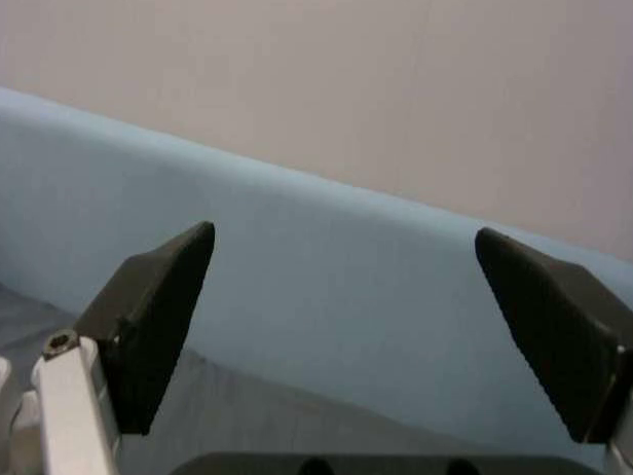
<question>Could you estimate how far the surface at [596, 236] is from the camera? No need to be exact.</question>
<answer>It's about 48 cm away.</answer>
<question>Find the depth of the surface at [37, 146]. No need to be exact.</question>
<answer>44 cm from the camera.</answer>
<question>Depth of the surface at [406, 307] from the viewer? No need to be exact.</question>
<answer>Depth: 43 cm.</answer>
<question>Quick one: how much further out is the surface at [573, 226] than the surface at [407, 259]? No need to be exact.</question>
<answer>Roughly 7 cm farther from the camera.</answer>
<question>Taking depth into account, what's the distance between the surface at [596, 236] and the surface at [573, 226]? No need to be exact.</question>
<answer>The distance is about 3 cm.</answer>
